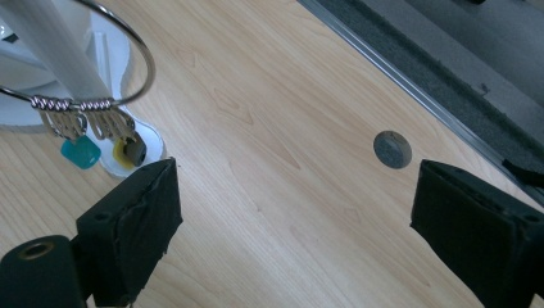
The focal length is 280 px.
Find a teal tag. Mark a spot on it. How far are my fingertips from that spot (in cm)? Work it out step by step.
Where the fingertips would meet: at (293, 169), depth ≈ 11.2 cm
Teal tag: at (79, 153), depth ≈ 20.5 cm
Forward = object depth − fingertip depth = 20.5 − 11.2 = 9.3 cm
Right of the fingertips ≈ -15.0 cm
Down from the fingertips ≈ -0.7 cm
Straight-line distance = √(forward² + right² + down²) = √(9.3² + (-15.0)² + (-0.7)²) = 17.7 cm
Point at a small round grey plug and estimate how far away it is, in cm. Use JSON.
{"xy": [391, 149], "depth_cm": 33.0}
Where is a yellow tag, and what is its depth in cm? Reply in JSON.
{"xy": [119, 149], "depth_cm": 23.5}
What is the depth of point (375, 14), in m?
1.265
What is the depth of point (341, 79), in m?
0.355
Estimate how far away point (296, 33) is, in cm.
37.1
